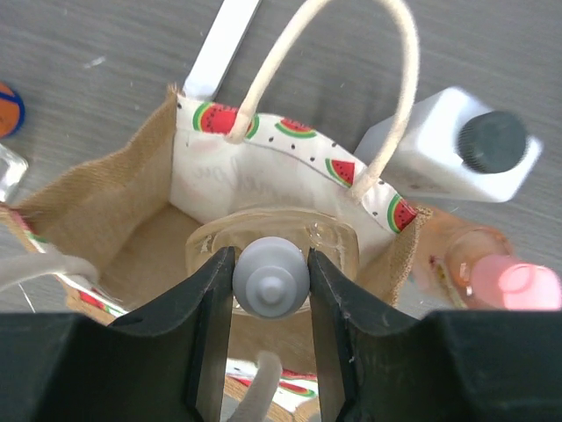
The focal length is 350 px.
the surface at (463,214) distance from lens = 15.0 inches
the surface at (544,97) or the surface at (421,139) in front = The surface at (421,139)
depth at the surface at (422,25) = 14.2 inches
the surface at (544,97) to the surface at (422,25) straight line = 6.2 inches
the surface at (167,403) camera depth = 2.6 inches
